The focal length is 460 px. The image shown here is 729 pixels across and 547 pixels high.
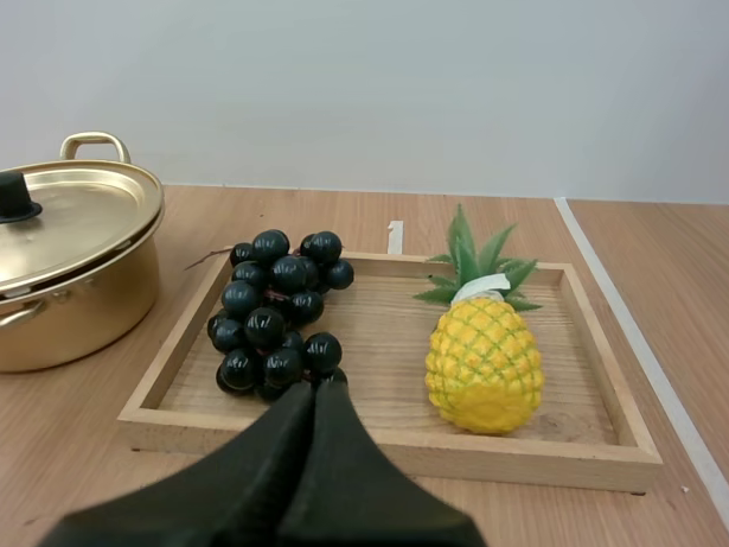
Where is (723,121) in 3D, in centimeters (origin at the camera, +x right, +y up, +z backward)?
(32.5, 13.7, -40.9)

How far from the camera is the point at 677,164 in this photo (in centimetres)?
43.5

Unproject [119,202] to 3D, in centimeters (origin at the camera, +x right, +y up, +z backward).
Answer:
(-16.7, 4.8, -31.3)

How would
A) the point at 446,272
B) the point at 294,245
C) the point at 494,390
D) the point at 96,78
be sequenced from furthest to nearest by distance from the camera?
the point at 96,78, the point at 294,245, the point at 446,272, the point at 494,390

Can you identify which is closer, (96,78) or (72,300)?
(72,300)

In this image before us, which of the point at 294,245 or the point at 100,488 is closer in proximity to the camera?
the point at 100,488

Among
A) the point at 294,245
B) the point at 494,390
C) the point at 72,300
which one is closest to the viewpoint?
the point at 494,390

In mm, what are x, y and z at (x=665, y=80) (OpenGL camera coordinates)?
(261, 168, -393)

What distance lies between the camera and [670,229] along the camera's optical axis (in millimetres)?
416

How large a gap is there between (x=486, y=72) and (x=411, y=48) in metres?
0.07

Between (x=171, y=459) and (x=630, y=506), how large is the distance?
0.23 m

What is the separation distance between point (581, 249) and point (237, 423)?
1.026ft

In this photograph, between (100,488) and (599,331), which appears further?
(599,331)

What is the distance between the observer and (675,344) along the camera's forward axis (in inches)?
11.73

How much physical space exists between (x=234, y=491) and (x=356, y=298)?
0.876 ft

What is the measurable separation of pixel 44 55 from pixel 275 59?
0.721 feet

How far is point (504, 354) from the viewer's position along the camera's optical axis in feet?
0.68

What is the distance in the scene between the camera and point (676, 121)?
1.353 ft

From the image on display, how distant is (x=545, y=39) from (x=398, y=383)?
316mm

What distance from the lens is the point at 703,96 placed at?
399 millimetres

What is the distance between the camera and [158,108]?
452 mm

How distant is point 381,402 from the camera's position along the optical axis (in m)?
0.25

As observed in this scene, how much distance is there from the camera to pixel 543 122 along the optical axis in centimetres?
42.4
